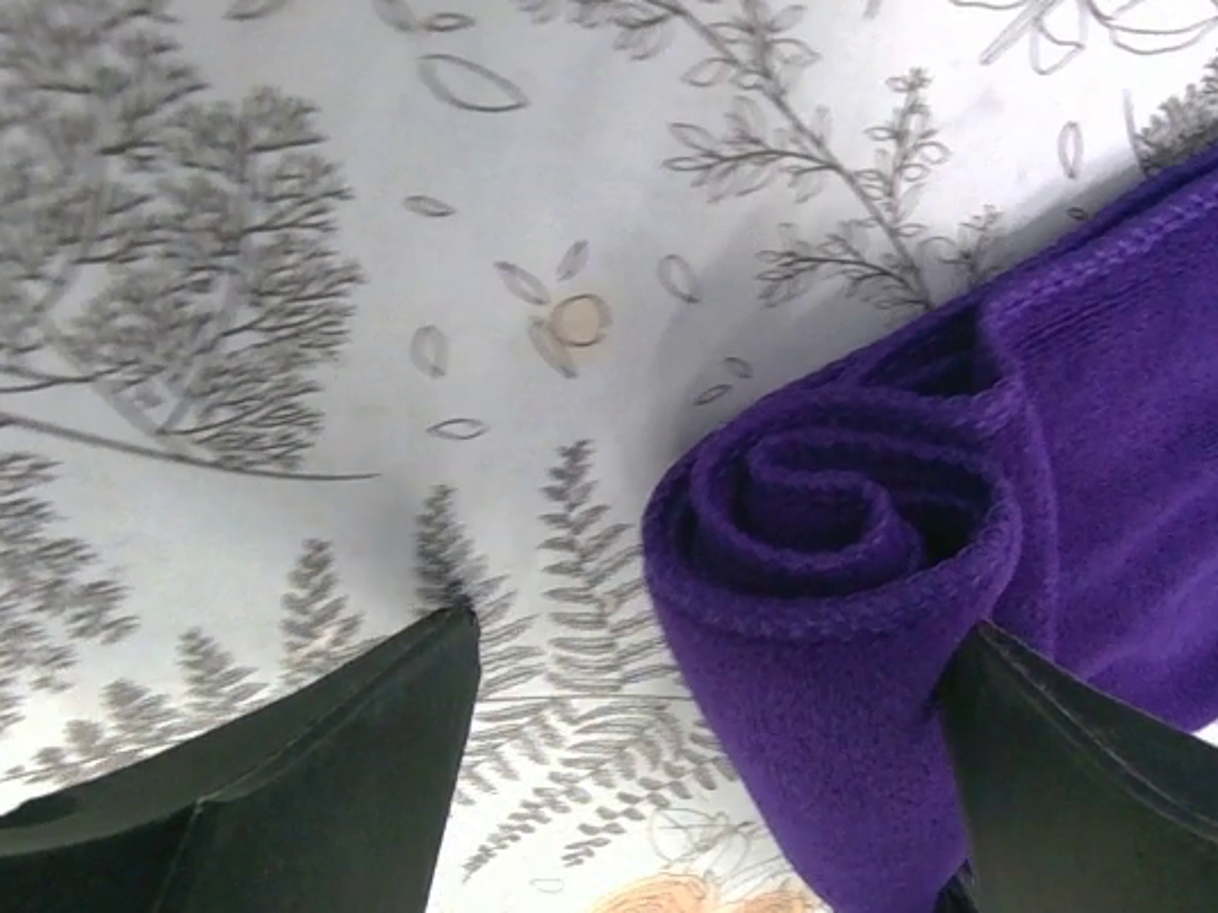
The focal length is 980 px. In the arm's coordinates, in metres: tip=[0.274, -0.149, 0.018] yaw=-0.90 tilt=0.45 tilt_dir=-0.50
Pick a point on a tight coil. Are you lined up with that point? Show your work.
Tight coil: pixel (845, 554)
Going straight down, the gripper lands at: (704, 632)
Error right in the picture ≈ 0.015 m
Error up in the picture ≈ 0.020 m
Picture right, in the arm's axes = (cos(yaw), sin(yaw)) = (cos(-0.90), sin(-0.90)) = (0.622, -0.783)
Picture up, in the arm's axes = (-sin(yaw), cos(yaw)) = (0.783, 0.622)
Move = error right × picture right + error up × picture up = 0.015 × (0.622, -0.783) + 0.020 × (0.783, 0.622) = (0.025, 0.001) m
New position = tip + move = (0.274, -0.149) + (0.025, 0.001) = (0.299, -0.148) m
Length of the move = √(0.025² + 0.001²) = 0.025 m
Lined up (within 0.02 m)? 0.025 ≥ 0.02, so no
